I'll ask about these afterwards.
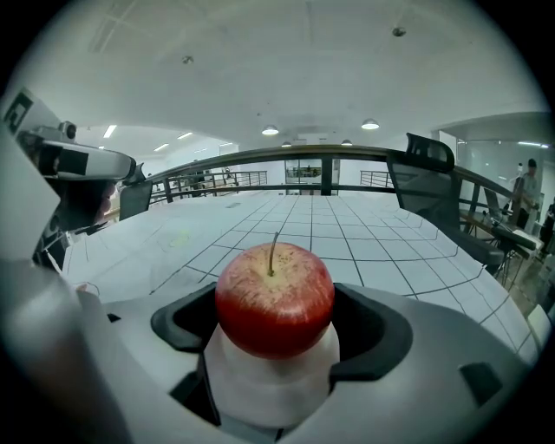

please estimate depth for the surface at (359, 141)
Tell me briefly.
Depth: 4.64 meters.
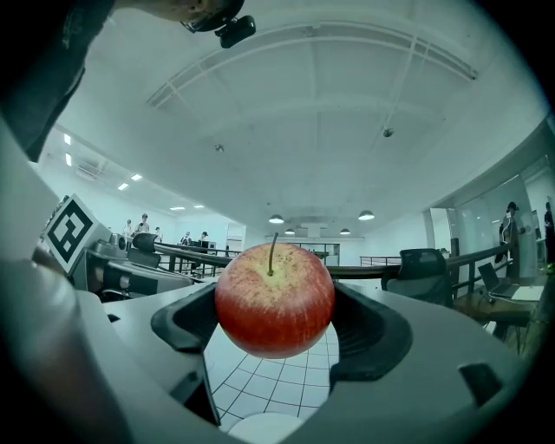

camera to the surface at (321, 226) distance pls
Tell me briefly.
Its depth is about 6.08 meters.
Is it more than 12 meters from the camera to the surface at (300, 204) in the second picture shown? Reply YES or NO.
NO
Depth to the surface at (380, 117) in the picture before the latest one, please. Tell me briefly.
Estimated at 3.10 meters.
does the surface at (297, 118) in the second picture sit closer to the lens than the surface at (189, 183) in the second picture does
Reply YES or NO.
YES
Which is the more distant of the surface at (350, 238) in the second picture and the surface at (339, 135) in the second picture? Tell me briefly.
My answer is the surface at (350, 238) in the second picture.
